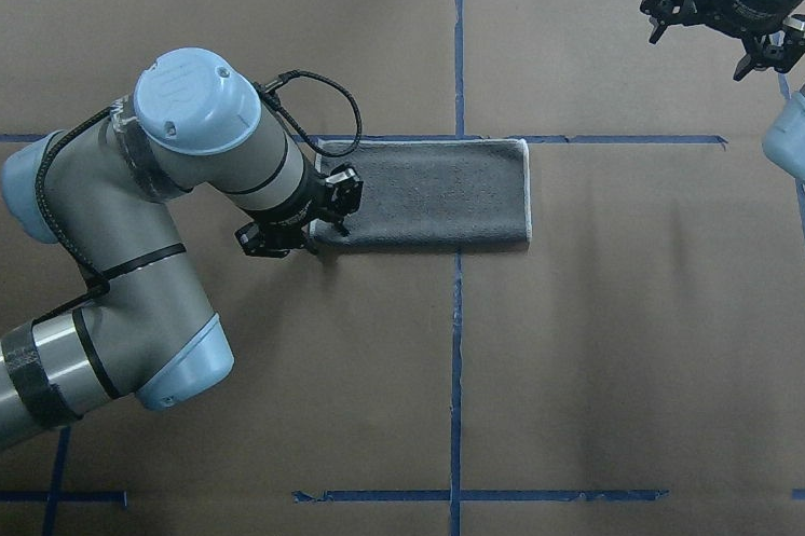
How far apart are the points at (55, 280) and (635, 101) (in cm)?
69.5
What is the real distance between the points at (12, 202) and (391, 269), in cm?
38.9
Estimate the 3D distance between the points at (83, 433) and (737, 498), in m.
0.667
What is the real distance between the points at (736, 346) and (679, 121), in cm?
27.4
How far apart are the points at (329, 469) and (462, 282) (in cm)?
23.8
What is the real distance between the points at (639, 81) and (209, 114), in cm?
57.0
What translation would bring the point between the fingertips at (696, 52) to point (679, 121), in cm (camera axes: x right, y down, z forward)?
2.2, 4.8, 14.5
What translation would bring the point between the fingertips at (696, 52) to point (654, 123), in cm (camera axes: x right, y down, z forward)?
-0.7, 5.1, 14.7
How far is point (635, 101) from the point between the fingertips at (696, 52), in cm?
16.7
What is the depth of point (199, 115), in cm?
51.8
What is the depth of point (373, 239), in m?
0.841
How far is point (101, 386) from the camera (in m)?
0.544
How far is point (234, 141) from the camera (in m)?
0.550
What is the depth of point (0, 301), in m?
0.822
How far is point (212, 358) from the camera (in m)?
0.572
